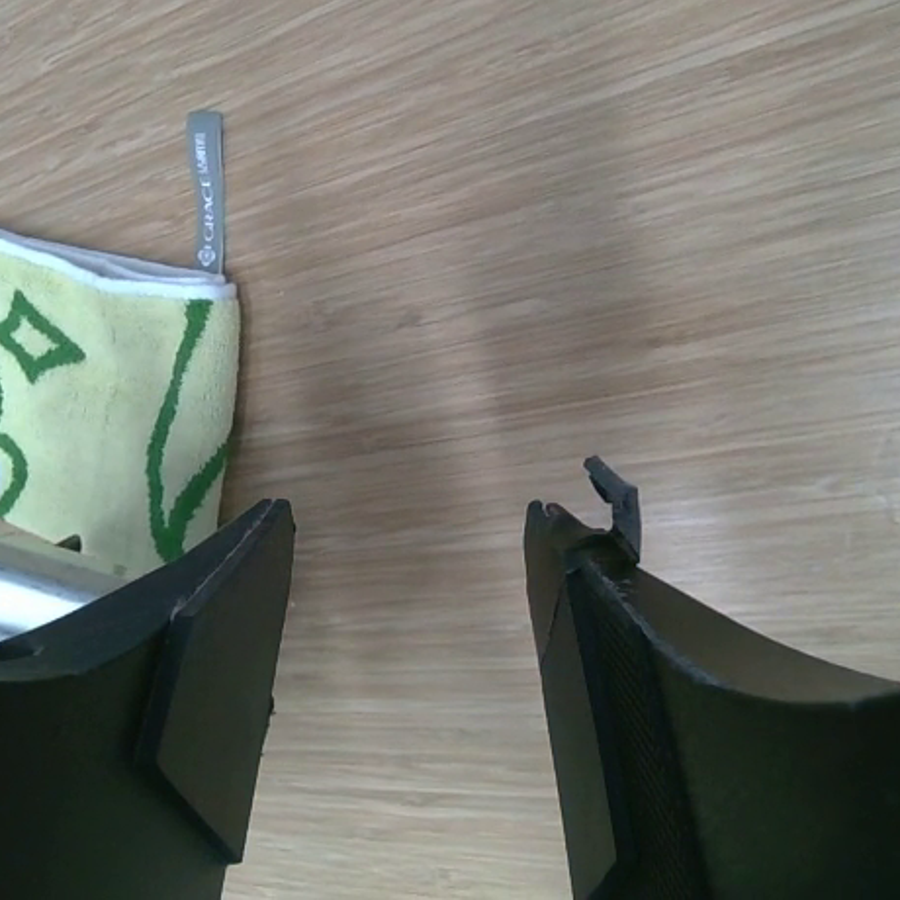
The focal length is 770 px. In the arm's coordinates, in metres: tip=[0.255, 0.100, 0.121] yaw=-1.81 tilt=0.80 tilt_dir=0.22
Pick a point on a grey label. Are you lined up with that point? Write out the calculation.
Grey label: pixel (202, 122)
Going straight down, the gripper lands at: (551, 432)
Error right in the picture ≈ -0.130 m
Error up in the picture ≈ 0.105 m
Picture right, in the arm's axes = (cos(yaw), sin(yaw)) = (cos(-1.81), sin(-1.81)) = (-0.237, -0.972)
Picture up, in the arm's axes = (-sin(yaw), cos(yaw)) = (0.972, -0.237)
Move = error right × picture right + error up × picture up = -0.130 × (-0.237, -0.972) + 0.105 × (0.972, -0.237) = (0.133, 0.101) m
New position = tip + move = (0.255, 0.100) + (0.133, 0.101) = (0.388, 0.201) m
Length of the move = √(0.133² + 0.101²) = 0.167 m
Lined up (within 0.02 m)? 0.167 ≥ 0.02, so no
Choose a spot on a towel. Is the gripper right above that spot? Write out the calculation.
Towel: pixel (49, 382)
Going straight down, the gripper lands at: (551, 432)
Error right in the picture ≈ -0.202 m
Error up in the picture ≈ 0.008 m
Picture right, in the arm's axes = (cos(yaw), sin(yaw)) = (cos(-1.81), sin(-1.81)) = (-0.237, -0.972)
Picture up, in the arm's axes = (-sin(yaw), cos(yaw)) = (0.972, -0.237)
Move = error right × picture right + error up × picture up = -0.202 × (-0.237, -0.972) + 0.008 × (0.972, -0.237) = (0.056, 0.194) m
New position = tip + move = (0.255, 0.100) + (0.056, 0.194) = (0.311, 0.294) m
Length of the move = √(0.056² + 0.194²) = 0.202 m
Lined up (within 0.02 m)? 0.202 ≥ 0.02, so no
